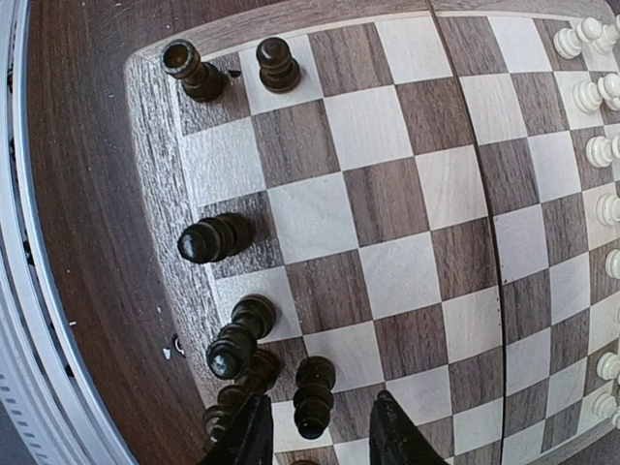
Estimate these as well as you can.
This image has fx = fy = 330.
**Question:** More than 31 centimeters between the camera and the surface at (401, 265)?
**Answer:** no

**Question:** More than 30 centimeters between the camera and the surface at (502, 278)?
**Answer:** no

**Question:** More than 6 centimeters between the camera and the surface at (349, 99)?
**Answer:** yes

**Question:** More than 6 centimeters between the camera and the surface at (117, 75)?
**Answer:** yes

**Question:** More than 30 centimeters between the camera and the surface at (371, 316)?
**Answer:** no

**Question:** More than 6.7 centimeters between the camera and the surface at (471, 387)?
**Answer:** yes

